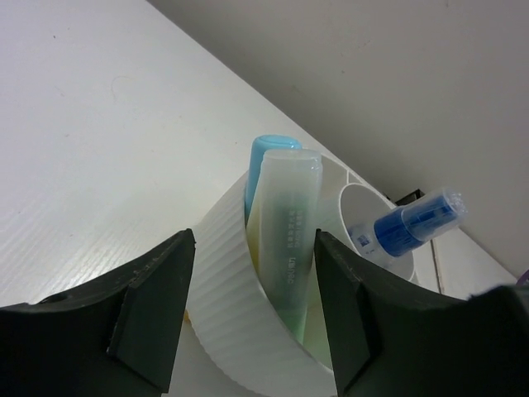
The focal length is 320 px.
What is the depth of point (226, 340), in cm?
16.8
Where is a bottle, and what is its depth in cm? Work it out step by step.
Location: (383, 240)
Endpoints: (401, 207), (418, 246)
Size in pixels = sqrt((418 - 401)^2 + (246 - 207)^2) = 43 px
True size ≈ 2.2 cm
Distance from the camera = focal length * true size / size in pixels = 320 * 2.2 / 43 = 16.4 cm
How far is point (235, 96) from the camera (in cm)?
38.3
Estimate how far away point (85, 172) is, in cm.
22.0
